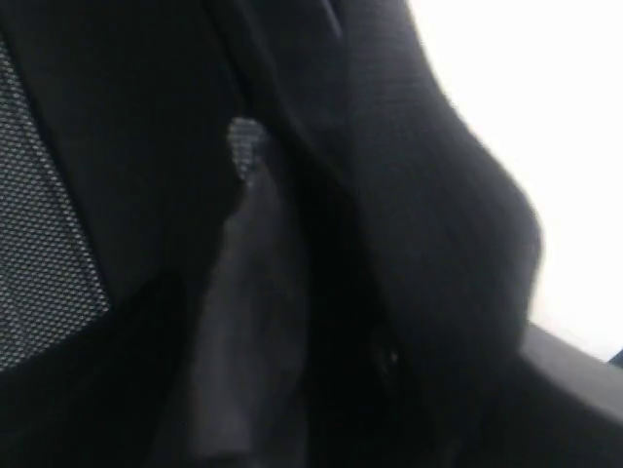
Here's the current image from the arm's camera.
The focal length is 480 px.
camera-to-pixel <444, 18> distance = 216 mm
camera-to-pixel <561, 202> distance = 240 mm
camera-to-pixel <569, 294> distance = 247 mm
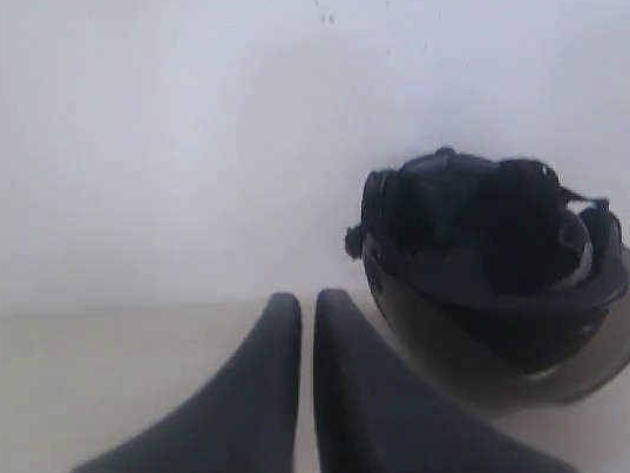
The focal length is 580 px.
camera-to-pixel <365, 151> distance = 661 mm
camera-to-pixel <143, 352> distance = 606 mm
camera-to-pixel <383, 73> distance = 630 mm
